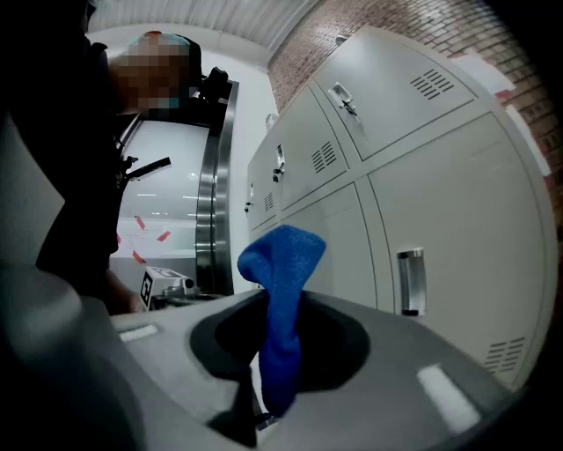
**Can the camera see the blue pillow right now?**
no

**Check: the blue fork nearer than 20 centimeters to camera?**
I don't see the blue fork anywhere in the frame.

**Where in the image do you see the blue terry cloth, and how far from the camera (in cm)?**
(281, 255), 9.6 centimeters

